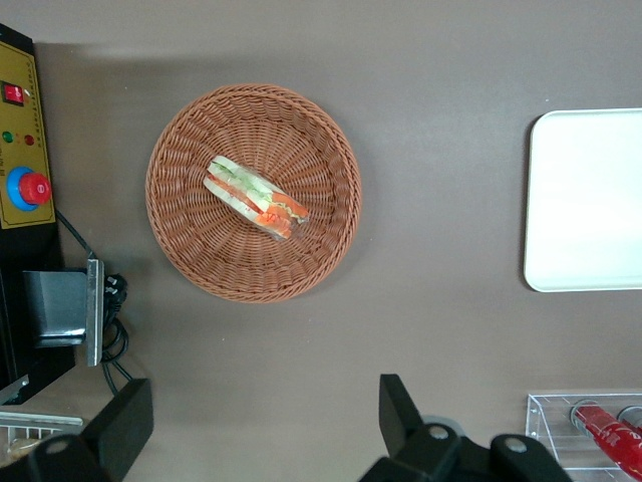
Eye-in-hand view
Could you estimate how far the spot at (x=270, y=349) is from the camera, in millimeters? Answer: 617 mm
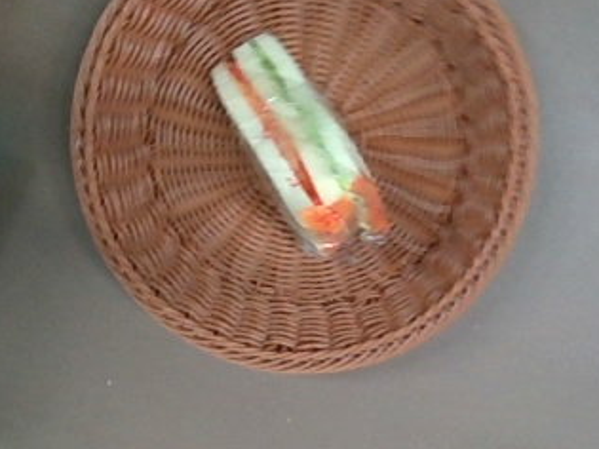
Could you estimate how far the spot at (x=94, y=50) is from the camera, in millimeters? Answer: 474 mm
